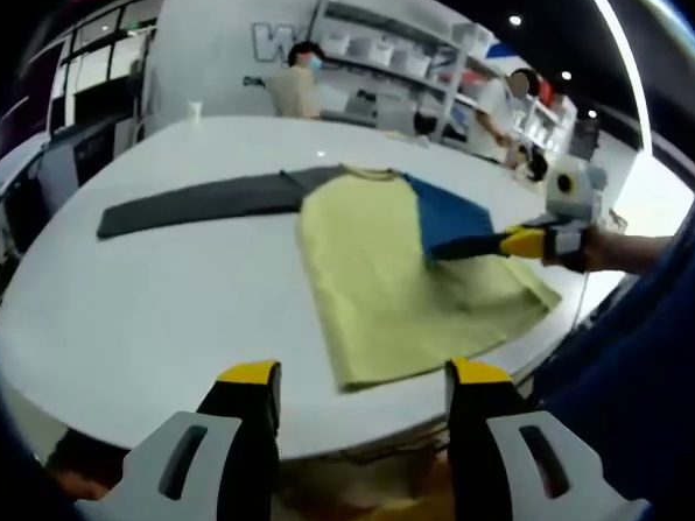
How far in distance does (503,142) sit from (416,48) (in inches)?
77.37

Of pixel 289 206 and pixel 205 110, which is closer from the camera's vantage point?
pixel 289 206

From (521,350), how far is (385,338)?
161mm

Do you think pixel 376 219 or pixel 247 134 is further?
pixel 247 134

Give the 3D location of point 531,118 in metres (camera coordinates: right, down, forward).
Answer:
(2.644, -2.071, 2.423)

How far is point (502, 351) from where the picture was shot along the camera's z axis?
0.207 meters

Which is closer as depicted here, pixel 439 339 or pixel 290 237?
pixel 439 339

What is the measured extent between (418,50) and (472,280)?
3.255 metres

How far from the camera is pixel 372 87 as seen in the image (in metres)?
2.393

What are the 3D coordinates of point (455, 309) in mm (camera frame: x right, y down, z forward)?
(113, 53, 242)

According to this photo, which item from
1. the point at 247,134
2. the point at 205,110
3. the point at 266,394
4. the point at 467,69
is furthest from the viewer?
the point at 467,69

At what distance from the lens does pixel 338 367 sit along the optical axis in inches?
6.82

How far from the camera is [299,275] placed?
242mm

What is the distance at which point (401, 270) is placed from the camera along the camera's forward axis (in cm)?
27.5

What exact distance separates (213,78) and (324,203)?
261.4 cm

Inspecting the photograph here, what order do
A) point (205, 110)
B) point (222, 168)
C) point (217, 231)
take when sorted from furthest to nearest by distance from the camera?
point (205, 110) → point (222, 168) → point (217, 231)

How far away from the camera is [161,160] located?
41.3 cm

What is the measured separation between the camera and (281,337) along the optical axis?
0.603 feet

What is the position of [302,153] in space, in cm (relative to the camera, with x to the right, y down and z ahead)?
(-11.3, -26.1, 56.3)

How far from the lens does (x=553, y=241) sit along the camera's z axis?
7.17 inches

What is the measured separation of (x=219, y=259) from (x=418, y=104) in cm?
319.4

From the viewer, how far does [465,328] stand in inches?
8.81

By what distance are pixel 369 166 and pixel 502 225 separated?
0.348 m
